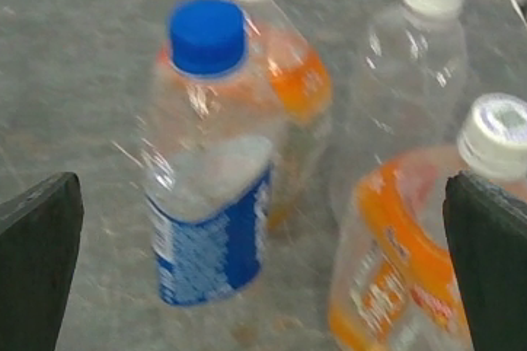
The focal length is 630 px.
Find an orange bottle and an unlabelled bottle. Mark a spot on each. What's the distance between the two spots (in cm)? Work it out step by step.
Orange bottle: at (398, 326), depth ≈ 31.6 cm
Unlabelled bottle: at (411, 64), depth ≈ 34.5 cm
Gap across the image ≈ 13.5 cm
Depth gap = 34.5 − 31.6 = 2.9 cm
Total distance = √(gap across the image² + depth gap²) = √(13.5² + 2.9²) = 13.8 cm
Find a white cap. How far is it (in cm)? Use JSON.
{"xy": [501, 137], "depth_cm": 24.6}
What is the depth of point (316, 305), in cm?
41.2
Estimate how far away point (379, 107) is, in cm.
36.7
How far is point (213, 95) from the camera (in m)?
0.246
